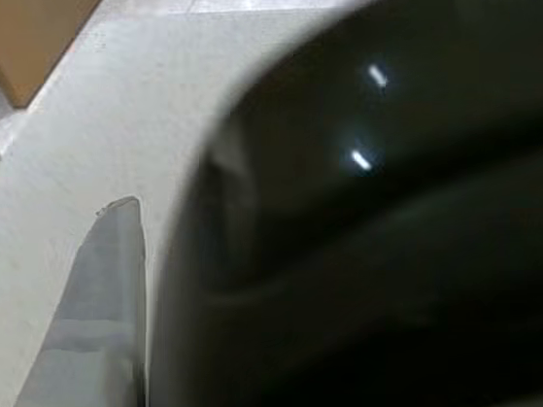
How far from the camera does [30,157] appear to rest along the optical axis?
0.475 meters

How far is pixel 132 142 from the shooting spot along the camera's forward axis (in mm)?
463

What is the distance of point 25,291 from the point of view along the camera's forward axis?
38.7 centimetres

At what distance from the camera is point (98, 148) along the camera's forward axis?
0.466 meters

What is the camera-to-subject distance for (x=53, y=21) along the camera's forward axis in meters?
2.244

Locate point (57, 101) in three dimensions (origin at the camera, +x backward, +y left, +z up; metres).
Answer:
(-0.515, 0.181, 0.087)

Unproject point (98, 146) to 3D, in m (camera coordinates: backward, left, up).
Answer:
(-0.468, 0.132, 0.044)

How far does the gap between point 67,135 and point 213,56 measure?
0.429 feet

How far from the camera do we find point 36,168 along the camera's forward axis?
464 millimetres

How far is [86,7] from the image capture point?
2444 millimetres

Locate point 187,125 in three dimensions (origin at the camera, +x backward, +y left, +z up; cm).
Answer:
(-46.1, 6.3, 5.6)

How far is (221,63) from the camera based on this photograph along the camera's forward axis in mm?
502

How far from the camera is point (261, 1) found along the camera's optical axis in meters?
2.244
